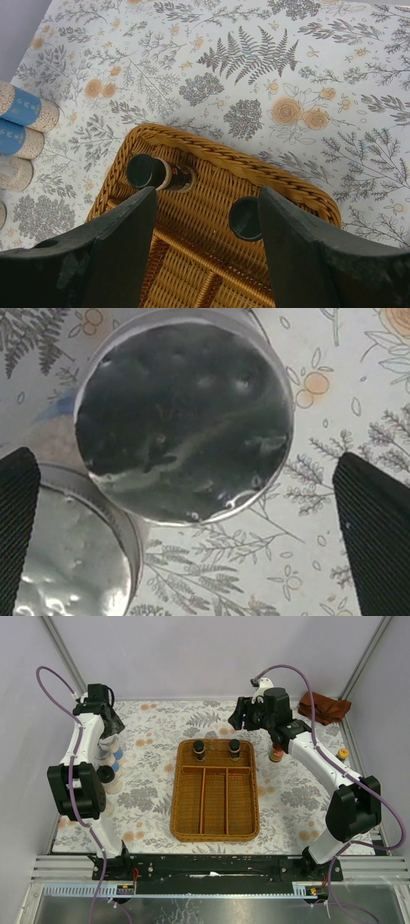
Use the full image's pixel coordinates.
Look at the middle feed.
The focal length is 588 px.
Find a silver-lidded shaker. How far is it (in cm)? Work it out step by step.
Position in the image: (184, 420)
Edges: (74, 414), (292, 414)
Size in the image = 292 - 74 = 218 px
Physical size ≈ 5.5 cm
Distance = focal length * physical size / size in the image = 588 * 5.5 / 218 = 14.8 cm
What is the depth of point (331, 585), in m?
0.33
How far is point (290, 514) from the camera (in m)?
0.32
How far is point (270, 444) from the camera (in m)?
0.15
